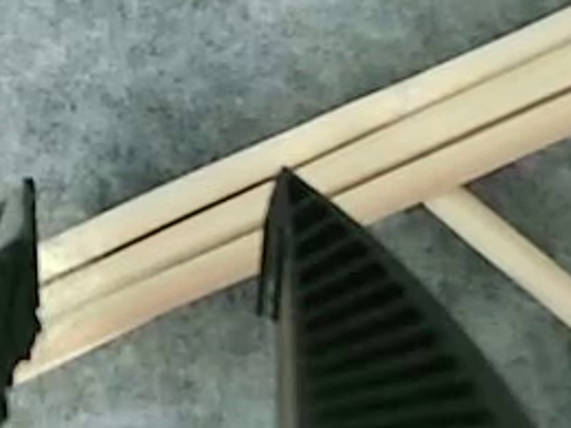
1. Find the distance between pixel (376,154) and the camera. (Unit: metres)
0.148 metres.
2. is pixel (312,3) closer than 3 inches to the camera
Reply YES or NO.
NO.
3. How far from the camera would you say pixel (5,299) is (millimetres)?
110 millimetres.
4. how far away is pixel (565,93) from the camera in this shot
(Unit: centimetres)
15.0 centimetres.
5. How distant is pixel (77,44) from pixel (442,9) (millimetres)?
56 millimetres.
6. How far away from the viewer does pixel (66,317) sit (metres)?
0.148 metres.
